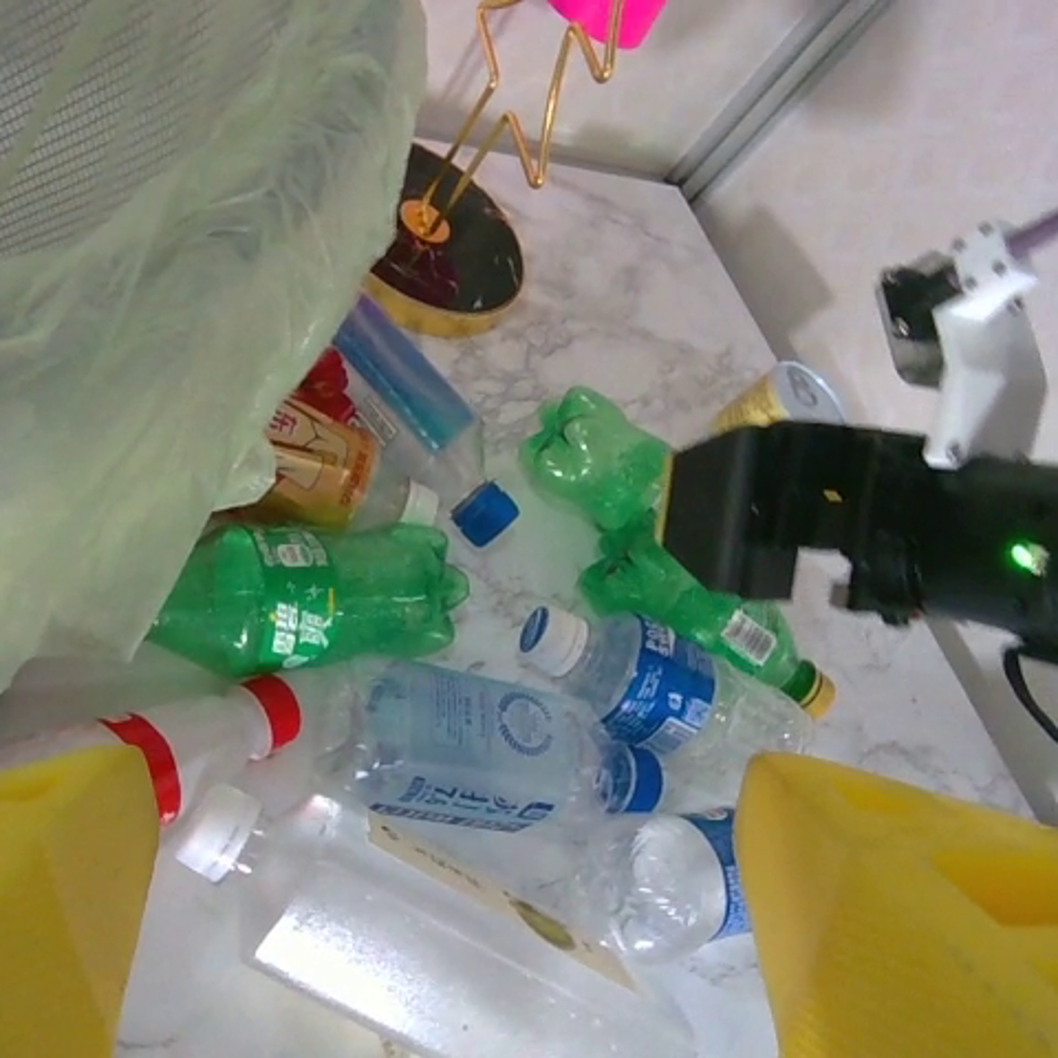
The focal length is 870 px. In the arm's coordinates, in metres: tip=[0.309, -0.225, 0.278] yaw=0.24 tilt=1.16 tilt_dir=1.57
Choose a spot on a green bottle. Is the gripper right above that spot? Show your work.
Green bottle: pixel (267, 600)
Spot straight below the gripper: (66, 985)
Error right in the image ≈ 0.034 m
Error up in the image ≈ 0.129 m
Image right, in the arm's axes = (cos(yaw), sin(yaw)) = (cos(0.24), sin(0.24)) = (0.971, 0.238)
Image up, in the arm's axes = (-sin(yaw), cos(yaw)) = (-0.238, 0.971)
Move = error right · image right + error up · image up = 0.034 · (0.971, 0.238) + 0.129 · (-0.238, 0.971) = (0.002, 0.133) m
New position = tip + move = (0.309, -0.225) + (0.002, 0.133) = (0.311, -0.092) m
Distance to move = √(0.002² + 0.133²) = 0.133 m
Lined up (within 0.02 m)? 0.133 ≥ 0.02, so no
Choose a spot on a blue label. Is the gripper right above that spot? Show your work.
Blue label: pixel (668, 699)
Spot straight below the gripper: (66, 985)
Error right in the image ≈ 0.231 m
Error up in the image ≈ 0.130 m
Image right, in the arm's axes = (cos(yaw), sin(yaw)) = (cos(0.24), sin(0.24)) = (0.971, 0.238)
Image up, in the arm's axes = (-sin(yaw), cos(yaw)) = (-0.238, 0.971)
Move = error right · image right + error up · image up = 0.231 · (0.971, 0.238) + 0.130 · (-0.238, 0.971) = (0.193, 0.181) m
New position = tip + move = (0.309, -0.225) + (0.193, 0.181) = (0.502, -0.044) m
Distance to move = √(0.193² + 0.181²) = 0.265 m
Lined up (within 0.02 m)? 0.265 ≥ 0.02, so no
